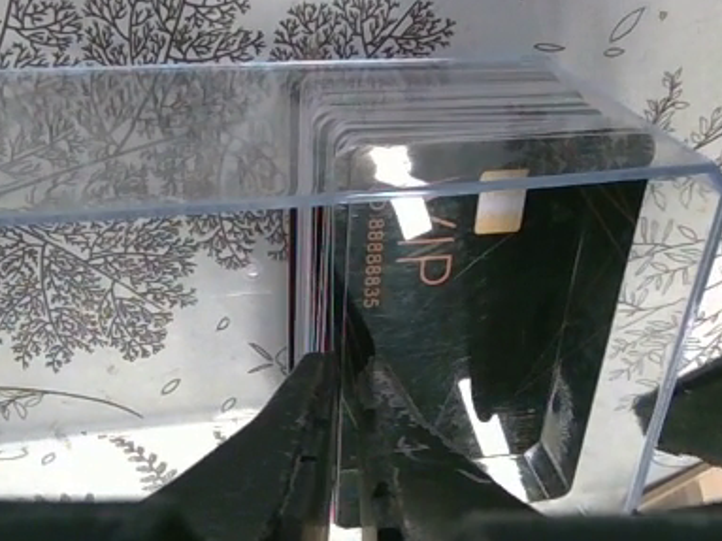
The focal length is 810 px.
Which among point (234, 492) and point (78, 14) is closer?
point (234, 492)

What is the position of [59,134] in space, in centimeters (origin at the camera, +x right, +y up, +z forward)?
(-5.9, 2.7, 15.8)

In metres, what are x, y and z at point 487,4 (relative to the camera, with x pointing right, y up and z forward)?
(0.026, 0.054, 0.166)

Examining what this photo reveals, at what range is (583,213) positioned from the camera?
0.157 m

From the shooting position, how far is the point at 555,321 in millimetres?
171

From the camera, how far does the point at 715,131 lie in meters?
0.194

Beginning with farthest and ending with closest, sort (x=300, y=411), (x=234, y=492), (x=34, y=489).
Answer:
1. (x=34, y=489)
2. (x=300, y=411)
3. (x=234, y=492)

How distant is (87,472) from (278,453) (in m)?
0.128

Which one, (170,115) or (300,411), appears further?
(170,115)

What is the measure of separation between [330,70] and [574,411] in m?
0.091

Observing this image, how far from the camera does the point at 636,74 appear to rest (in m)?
0.182

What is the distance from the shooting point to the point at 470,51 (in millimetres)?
170

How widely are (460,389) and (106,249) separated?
8.1cm

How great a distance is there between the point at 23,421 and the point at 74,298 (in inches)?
1.44

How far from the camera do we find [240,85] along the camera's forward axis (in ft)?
0.527

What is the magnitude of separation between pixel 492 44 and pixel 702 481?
167 mm

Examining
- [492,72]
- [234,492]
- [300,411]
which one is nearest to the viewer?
[234,492]

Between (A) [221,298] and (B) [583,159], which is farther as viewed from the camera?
(A) [221,298]

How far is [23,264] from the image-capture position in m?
0.171

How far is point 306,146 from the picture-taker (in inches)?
5.82

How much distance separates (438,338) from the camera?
0.526 feet

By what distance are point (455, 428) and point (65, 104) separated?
104mm

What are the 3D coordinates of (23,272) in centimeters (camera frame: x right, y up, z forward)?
(-7.2, 0.0, 17.2)
